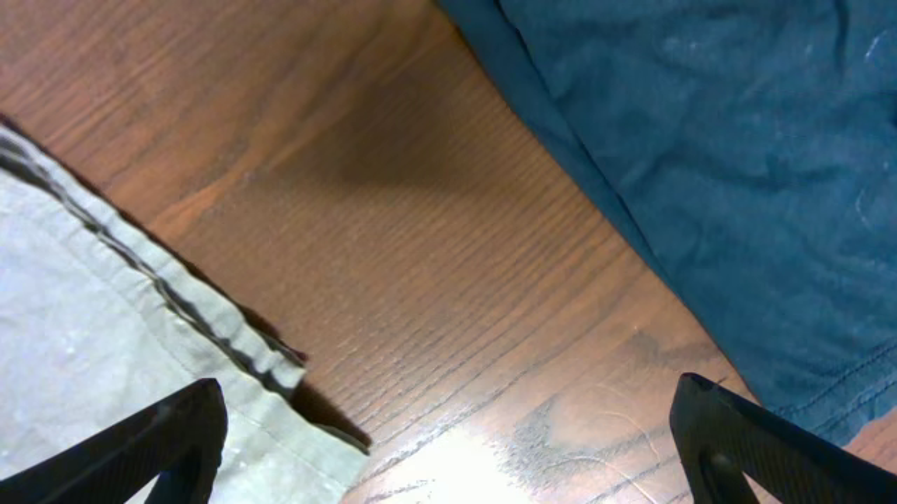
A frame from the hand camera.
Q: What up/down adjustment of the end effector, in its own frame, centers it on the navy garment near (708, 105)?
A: up 4.3 centimetres
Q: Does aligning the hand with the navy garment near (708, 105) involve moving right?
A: yes
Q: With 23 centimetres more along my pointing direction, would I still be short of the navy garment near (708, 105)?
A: no
